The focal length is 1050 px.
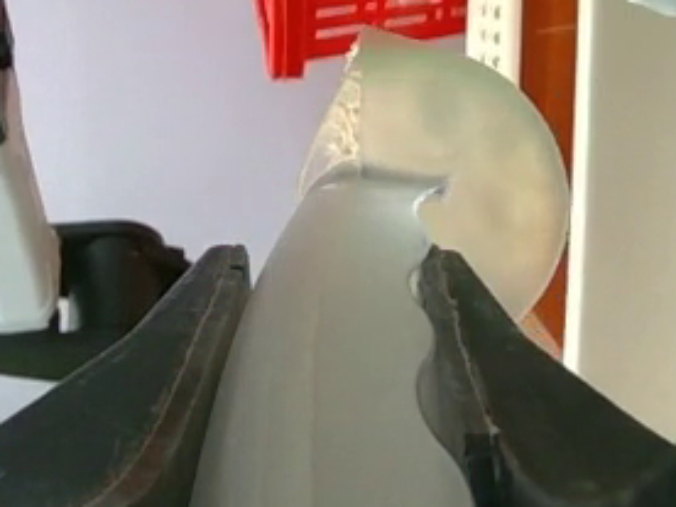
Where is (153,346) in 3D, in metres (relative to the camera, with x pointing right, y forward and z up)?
(-0.018, 0.103, -0.009)

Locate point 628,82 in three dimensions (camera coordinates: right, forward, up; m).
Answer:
(0.097, 0.347, 0.058)

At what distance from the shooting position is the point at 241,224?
1.09 meters

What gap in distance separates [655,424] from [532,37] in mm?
331

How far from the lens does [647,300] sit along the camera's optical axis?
377mm

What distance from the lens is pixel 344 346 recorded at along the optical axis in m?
0.11

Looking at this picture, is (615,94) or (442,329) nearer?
(442,329)

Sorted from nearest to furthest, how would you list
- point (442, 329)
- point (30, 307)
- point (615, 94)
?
1. point (442, 329)
2. point (615, 94)
3. point (30, 307)

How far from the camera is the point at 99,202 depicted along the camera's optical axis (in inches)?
41.81

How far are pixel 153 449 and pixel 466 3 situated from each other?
712mm

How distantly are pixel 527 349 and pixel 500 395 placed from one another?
0.040ft

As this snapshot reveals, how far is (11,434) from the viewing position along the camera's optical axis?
0.08 metres

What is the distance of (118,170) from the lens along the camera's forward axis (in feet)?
3.45

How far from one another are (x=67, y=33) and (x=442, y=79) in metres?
0.88

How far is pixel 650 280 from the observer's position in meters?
0.37

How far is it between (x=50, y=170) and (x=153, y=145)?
0.342 ft

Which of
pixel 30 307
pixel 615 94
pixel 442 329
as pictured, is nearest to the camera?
pixel 442 329

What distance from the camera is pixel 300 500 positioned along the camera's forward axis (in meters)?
0.09

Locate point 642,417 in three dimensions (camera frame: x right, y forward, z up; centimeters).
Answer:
(11.2, 39.4, -5.9)

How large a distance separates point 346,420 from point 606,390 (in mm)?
306

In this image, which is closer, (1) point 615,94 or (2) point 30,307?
(1) point 615,94

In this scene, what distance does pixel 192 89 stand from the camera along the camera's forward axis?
3.375 feet
